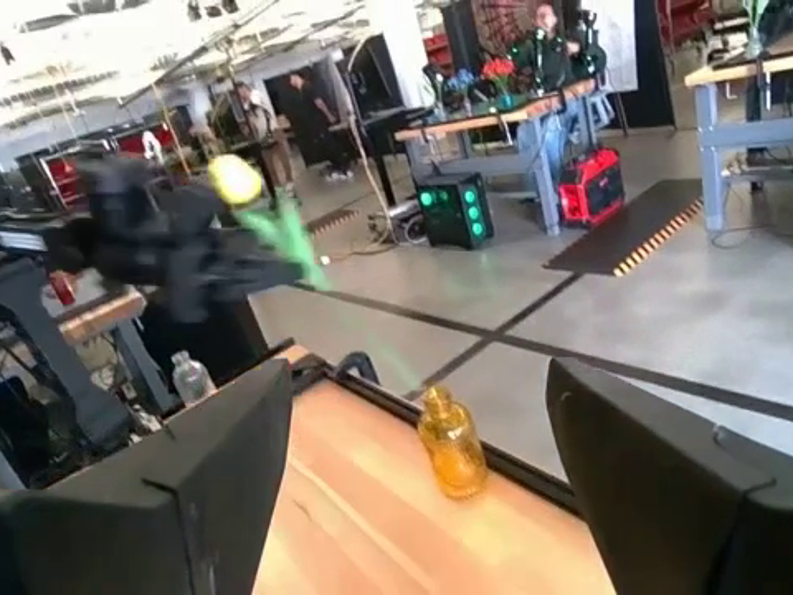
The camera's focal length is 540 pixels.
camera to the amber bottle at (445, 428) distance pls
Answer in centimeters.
60.1 cm
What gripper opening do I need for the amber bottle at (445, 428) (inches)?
2.3 in
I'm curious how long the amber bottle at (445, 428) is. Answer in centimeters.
13.1 cm
